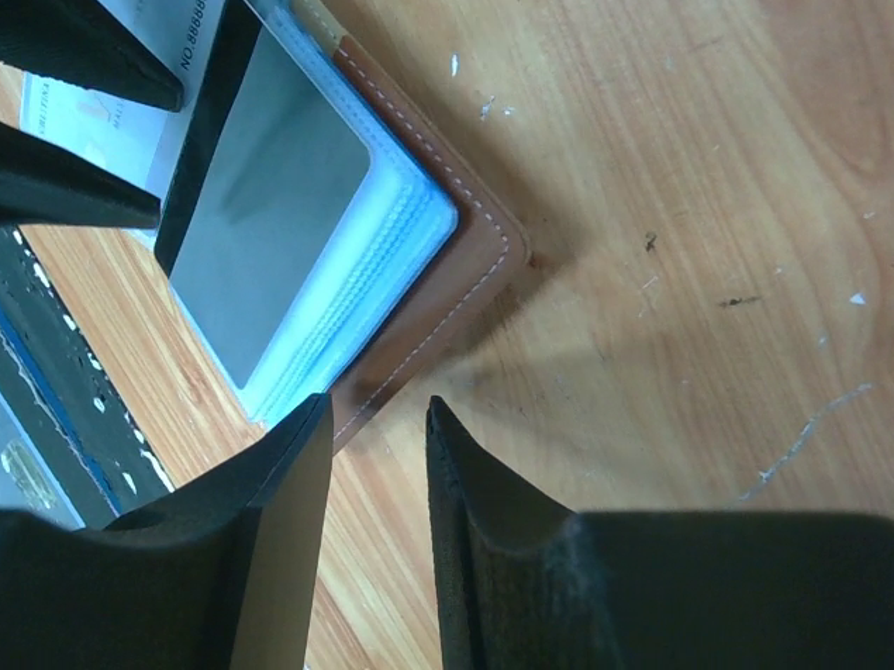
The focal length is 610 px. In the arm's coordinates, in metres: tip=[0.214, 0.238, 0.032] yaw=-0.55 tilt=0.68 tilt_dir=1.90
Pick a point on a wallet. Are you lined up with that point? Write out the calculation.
Wallet: pixel (423, 251)
Where the gripper would land, going straight down: (375, 407)
Gap right in the image ≈ 0.015 m
Gap up in the image ≈ 0.044 m
Image right, in the arm's axes = (cos(yaw), sin(yaw)) = (cos(-0.55), sin(-0.55)) = (0.853, -0.523)
Image up, in the arm's axes = (-sin(yaw), cos(yaw)) = (0.523, 0.853)
Move = gap right · image right + gap up · image up = 0.015 · (0.853, -0.523) + 0.044 · (0.523, 0.853) = (0.036, 0.030) m
Target = tip + move = (0.214, 0.238) + (0.036, 0.030) = (0.250, 0.268) m
Distance to move = √(0.036² + 0.030²) = 0.047 m
Lined up (within 0.02 m)? 0.047 ≥ 0.02, so no
